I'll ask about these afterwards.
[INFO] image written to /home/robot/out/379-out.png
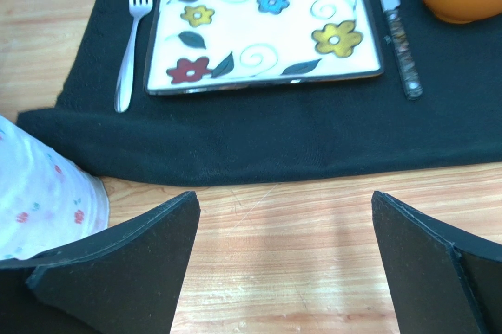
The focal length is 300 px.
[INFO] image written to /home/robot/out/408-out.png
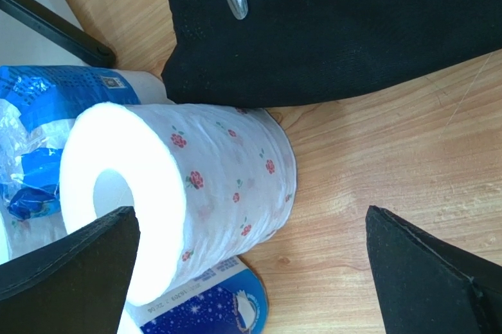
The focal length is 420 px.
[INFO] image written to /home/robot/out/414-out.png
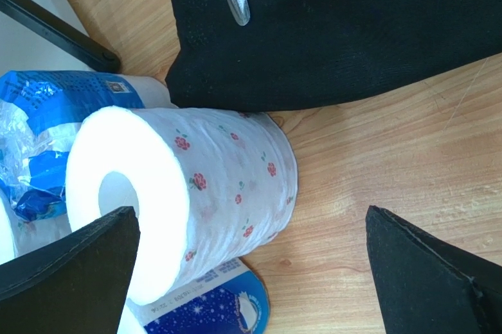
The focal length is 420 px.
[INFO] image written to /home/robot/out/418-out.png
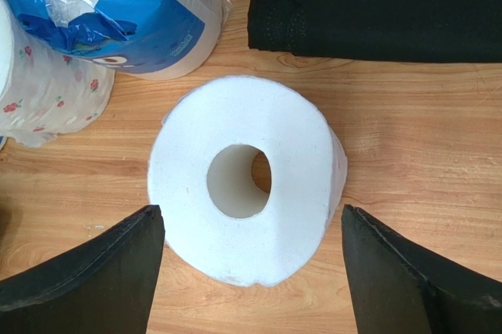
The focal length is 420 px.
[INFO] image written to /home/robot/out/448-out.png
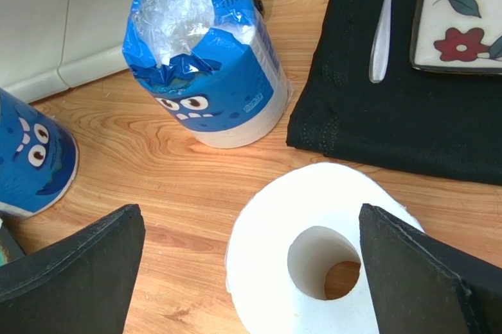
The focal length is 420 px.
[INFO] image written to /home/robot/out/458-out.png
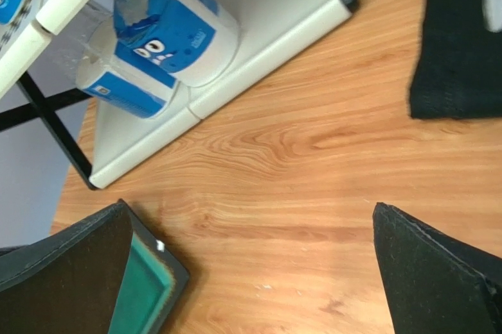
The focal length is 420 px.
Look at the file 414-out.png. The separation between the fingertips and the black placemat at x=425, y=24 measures 5.9 inches.
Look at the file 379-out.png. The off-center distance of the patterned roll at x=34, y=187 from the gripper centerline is 5.5 inches left.
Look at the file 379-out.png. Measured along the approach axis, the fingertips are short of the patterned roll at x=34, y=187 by 0.5 inches.
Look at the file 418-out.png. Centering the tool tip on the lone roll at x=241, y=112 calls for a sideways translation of 0.2 inches left.
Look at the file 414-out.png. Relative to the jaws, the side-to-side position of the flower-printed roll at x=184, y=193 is 1.3 inches left.
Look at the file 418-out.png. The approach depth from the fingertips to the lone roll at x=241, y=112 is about 3.1 inches.
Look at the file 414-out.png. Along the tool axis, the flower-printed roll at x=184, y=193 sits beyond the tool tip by 1.5 inches.
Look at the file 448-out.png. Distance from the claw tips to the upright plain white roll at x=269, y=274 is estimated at 3.3 inches.
